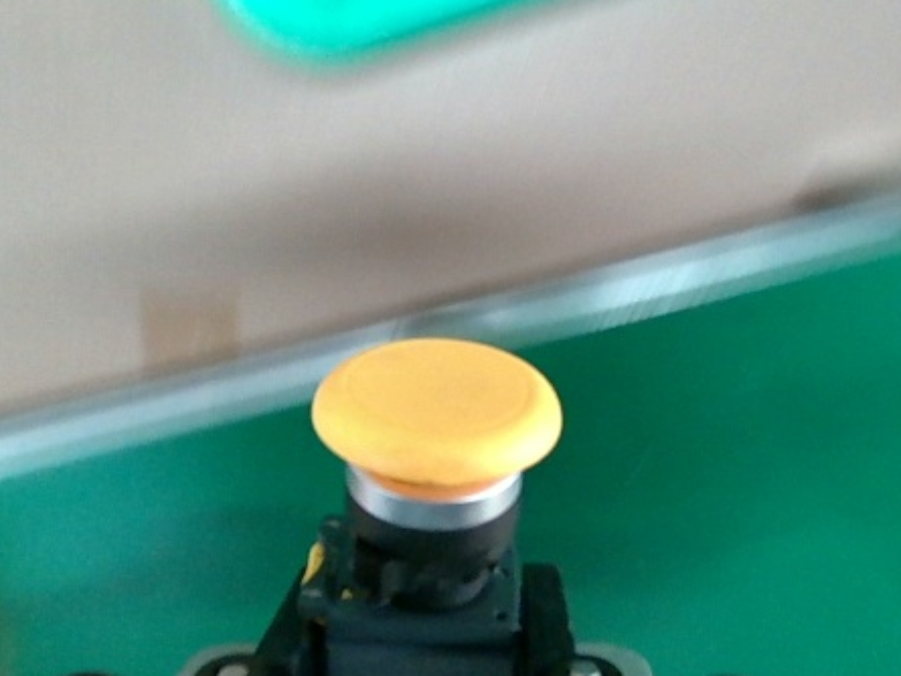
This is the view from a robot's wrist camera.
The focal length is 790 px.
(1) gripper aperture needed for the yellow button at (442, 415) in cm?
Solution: 3.9cm wide.
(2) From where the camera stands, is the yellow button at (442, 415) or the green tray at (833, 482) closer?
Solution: The yellow button, by the look of it.
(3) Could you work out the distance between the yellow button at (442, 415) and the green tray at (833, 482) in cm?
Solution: My estimate is 11.0cm.
